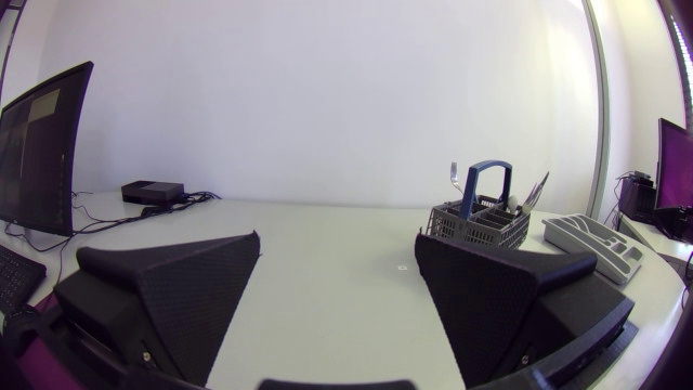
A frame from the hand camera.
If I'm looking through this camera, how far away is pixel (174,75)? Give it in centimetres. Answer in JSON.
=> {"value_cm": 71.6}
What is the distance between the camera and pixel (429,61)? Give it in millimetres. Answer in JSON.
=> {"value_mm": 724}
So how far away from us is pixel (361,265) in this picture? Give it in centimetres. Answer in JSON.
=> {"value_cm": 45.1}
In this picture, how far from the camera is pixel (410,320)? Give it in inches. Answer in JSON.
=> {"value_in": 11.7}
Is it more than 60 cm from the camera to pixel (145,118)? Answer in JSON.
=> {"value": true}
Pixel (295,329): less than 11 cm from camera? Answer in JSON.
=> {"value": false}
